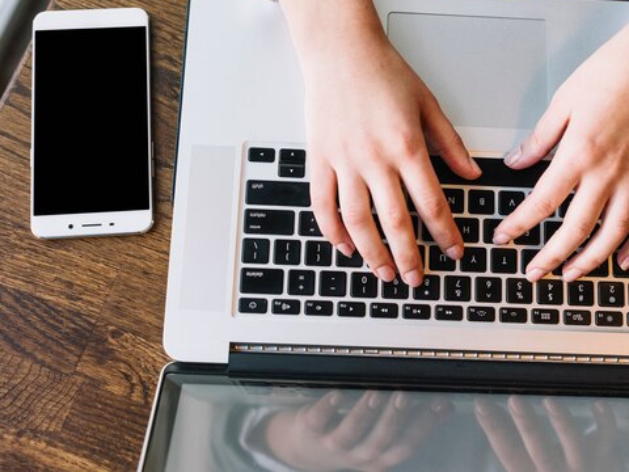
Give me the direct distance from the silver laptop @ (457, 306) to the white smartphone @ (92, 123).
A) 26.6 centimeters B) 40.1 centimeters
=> A
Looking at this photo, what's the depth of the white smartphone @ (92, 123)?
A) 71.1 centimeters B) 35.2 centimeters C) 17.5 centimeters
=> A
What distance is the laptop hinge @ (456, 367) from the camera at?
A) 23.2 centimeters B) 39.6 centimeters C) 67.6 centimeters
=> C
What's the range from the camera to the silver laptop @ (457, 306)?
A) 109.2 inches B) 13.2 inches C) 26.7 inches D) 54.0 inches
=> C
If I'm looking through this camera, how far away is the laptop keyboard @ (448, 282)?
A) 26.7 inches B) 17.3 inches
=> A
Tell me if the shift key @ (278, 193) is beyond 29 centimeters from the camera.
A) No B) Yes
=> B
